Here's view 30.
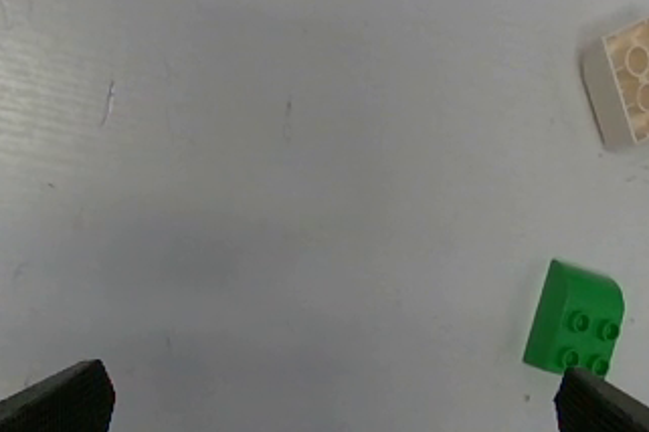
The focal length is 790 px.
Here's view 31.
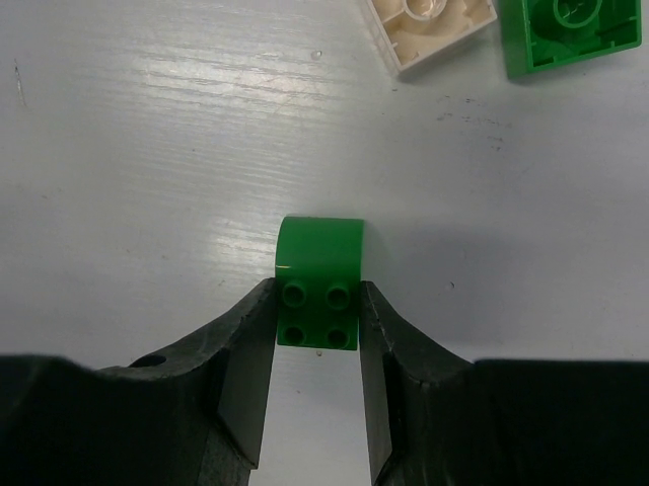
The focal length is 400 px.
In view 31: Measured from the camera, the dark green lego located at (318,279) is 13cm away.
